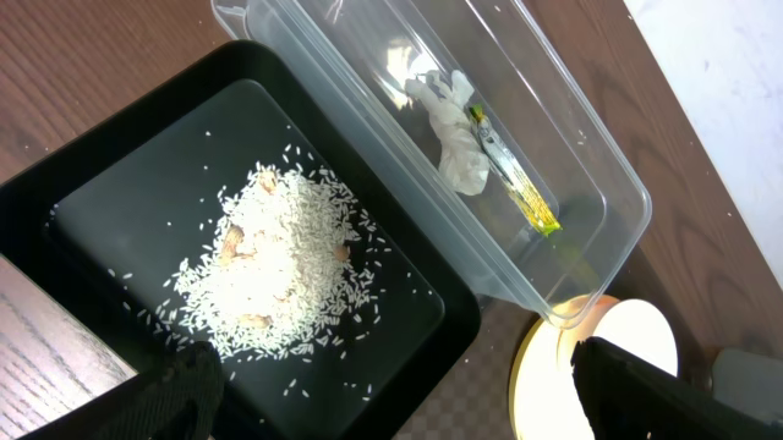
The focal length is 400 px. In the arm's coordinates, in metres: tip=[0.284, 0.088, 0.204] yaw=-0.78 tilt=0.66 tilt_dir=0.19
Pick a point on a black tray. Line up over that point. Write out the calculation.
Black tray: pixel (126, 181)
Going straight down, the gripper lands at: (275, 285)
Error right in the picture ≈ -0.097 m
Error up in the picture ≈ 0.069 m
Picture right, in the arm's axes = (cos(yaw), sin(yaw)) = (cos(-0.78), sin(-0.78)) = (0.711, -0.703)
Picture up, in the arm's axes = (-sin(yaw), cos(yaw)) = (0.703, 0.711)
Move = error right × picture right + error up × picture up = -0.097 × (0.711, -0.703) + 0.069 × (0.703, 0.711) = (-0.020, 0.117) m
Target = tip + move = (0.284, 0.088) + (-0.020, 0.117) = (0.264, 0.205) m
Length of the move = √((-0.020)² + 0.117²) = 0.119 m
Lined up to begin with (within 0.02 m)? 0.119 ≥ 0.02, so no
